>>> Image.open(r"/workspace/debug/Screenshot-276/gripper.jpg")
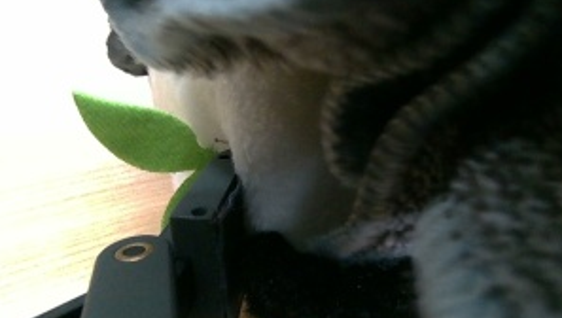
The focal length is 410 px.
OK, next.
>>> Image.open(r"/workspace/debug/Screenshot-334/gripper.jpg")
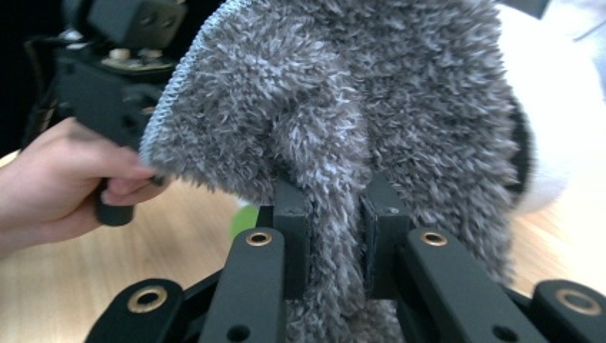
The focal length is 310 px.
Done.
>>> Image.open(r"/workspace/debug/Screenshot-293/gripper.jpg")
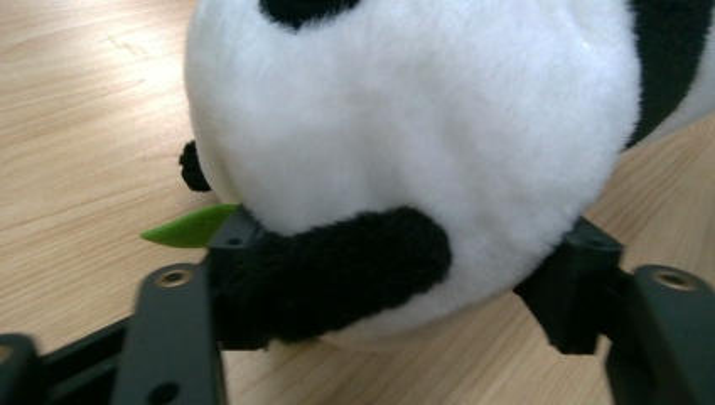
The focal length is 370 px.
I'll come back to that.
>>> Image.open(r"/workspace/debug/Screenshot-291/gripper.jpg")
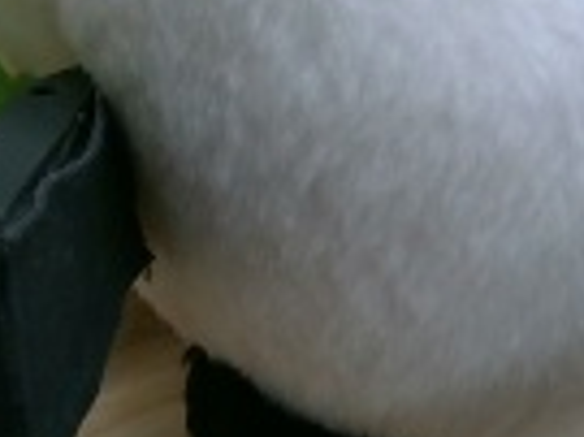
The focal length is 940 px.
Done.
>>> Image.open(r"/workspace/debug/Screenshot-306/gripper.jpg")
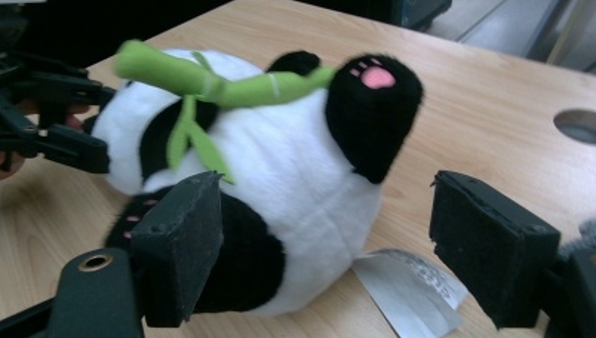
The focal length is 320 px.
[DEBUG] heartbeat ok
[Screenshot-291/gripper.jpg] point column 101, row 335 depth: 9.0 centimeters
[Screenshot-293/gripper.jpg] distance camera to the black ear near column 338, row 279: 8.7 centimeters
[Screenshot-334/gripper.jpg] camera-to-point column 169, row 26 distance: 17.2 centimeters
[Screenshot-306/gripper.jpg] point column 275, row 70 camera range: 19.2 centimeters
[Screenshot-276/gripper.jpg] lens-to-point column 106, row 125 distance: 10.3 centimeters
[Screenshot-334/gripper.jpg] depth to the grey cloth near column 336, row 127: 8.4 centimeters
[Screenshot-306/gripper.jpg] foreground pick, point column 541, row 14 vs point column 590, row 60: Point column 590, row 60
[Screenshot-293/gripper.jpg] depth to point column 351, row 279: 8.7 centimeters
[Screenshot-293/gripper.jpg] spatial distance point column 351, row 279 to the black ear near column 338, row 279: 0.3 centimeters
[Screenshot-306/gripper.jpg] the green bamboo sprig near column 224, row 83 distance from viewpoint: 17.2 centimeters
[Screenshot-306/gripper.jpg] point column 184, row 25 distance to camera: 52.8 centimeters
